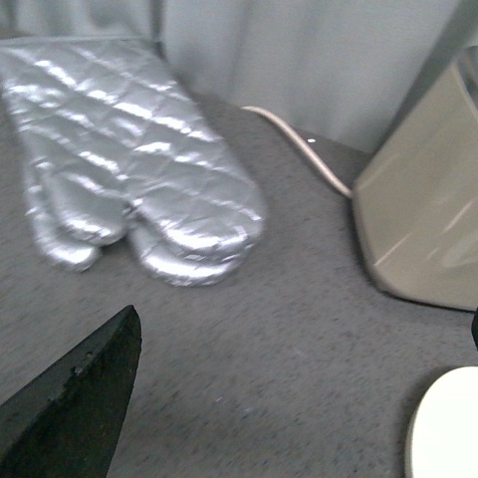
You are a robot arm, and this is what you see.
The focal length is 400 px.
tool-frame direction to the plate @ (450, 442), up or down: down
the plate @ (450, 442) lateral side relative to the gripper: right
